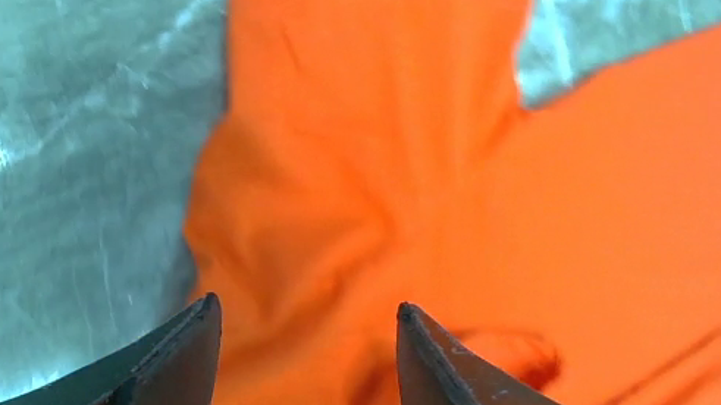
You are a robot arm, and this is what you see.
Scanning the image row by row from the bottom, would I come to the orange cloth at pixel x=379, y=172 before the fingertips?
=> No.
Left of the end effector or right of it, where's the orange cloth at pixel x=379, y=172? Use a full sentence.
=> Relative to my fingers, the orange cloth at pixel x=379, y=172 is on my right.
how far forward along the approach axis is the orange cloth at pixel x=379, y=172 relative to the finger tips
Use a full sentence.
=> Counting only the direction the gripper points, the orange cloth at pixel x=379, y=172 is ahead of the jaw tips by 11.9 centimetres.
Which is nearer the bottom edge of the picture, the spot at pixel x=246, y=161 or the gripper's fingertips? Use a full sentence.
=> The gripper's fingertips are closer to the bottom edge than the spot at pixel x=246, y=161.
